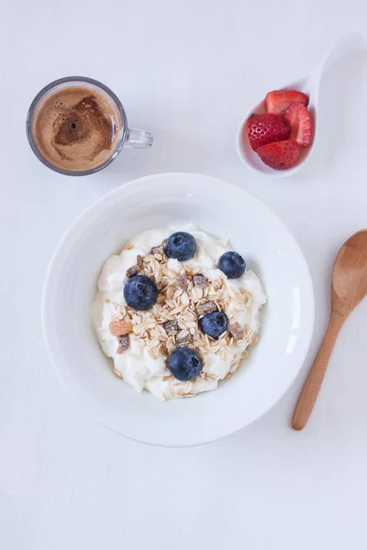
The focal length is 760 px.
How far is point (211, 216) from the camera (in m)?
0.44
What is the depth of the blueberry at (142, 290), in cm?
43.1
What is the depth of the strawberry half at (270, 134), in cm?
47.4
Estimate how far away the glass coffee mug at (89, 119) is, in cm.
47.6
